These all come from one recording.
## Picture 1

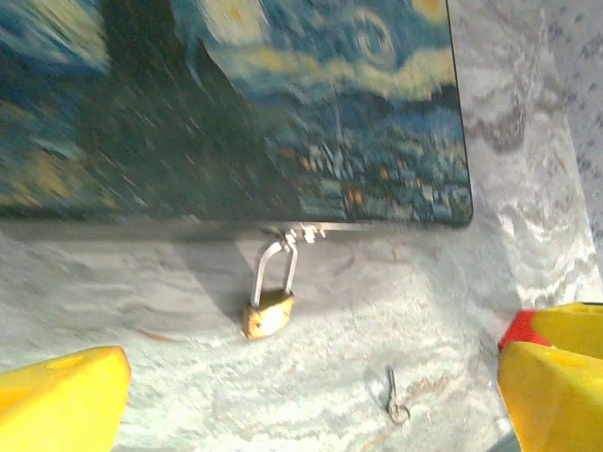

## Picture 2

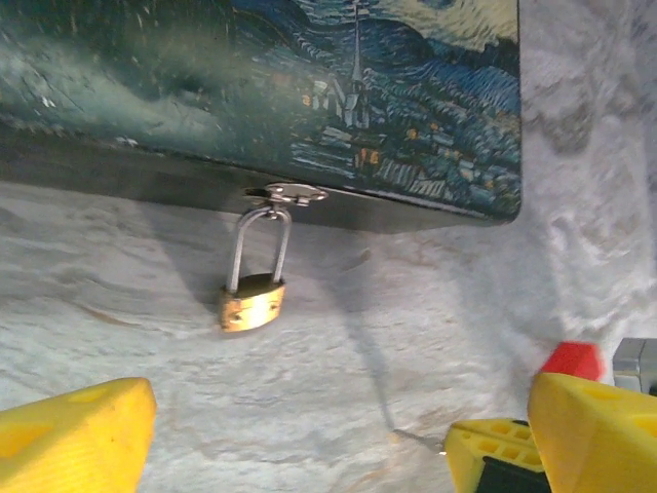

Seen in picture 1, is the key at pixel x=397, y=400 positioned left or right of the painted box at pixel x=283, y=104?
right
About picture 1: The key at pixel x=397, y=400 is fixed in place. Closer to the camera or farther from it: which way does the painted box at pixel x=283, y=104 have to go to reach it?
farther
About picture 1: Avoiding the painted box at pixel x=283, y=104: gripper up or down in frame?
down
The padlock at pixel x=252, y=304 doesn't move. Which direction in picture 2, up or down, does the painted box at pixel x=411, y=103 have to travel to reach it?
down
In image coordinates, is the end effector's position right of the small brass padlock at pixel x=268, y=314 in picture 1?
Yes
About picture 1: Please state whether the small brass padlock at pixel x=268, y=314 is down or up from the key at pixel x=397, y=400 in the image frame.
up
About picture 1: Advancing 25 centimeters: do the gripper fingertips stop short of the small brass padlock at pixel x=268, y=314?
No
